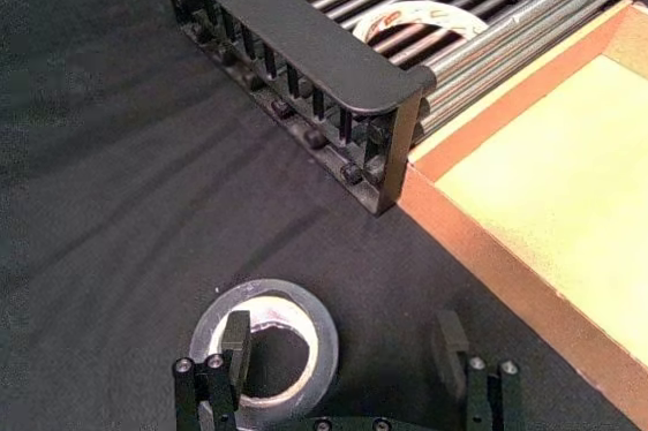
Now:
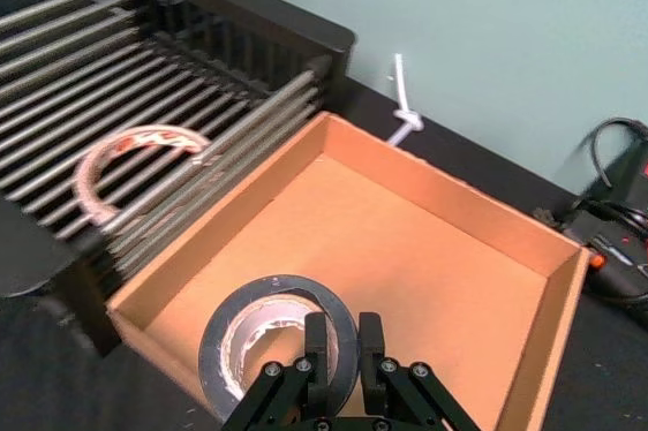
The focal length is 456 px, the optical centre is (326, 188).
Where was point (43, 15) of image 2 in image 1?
out of view
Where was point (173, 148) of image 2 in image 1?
[438, 28]
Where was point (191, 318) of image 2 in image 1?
[463, 197]
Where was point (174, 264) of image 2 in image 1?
[463, 134]
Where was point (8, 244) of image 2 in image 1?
[352, 65]
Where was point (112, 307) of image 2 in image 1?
[411, 160]
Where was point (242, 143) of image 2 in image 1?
[551, 14]
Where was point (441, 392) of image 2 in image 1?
on the gripper
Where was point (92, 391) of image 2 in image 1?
[369, 244]
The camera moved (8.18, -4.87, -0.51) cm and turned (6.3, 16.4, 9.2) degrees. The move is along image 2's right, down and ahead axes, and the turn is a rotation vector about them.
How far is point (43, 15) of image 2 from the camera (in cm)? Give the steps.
Same point in image 1: out of view, so can't triangulate
Estimated depth ≈ 33.1 cm
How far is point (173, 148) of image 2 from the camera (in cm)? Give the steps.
Same point in image 1: (438, 28)
Lens distortion: small
Corrected for the turn = (438, 28) rotated by (-6.3, -16.4, -9.2) degrees = (283, 80)
Parallax in x = 283 - 173 = 110 px
Pixels from centre = 283 - 326 = -43 px
Depth = (focal length · move right - pixels from centre · move ahead) / parallax = (456 · 8.18 - (-43) · (-0.51)) / 110 = (3730.08 - 21.93) / 110 = 3708.15 / 110 = 33.7 cm
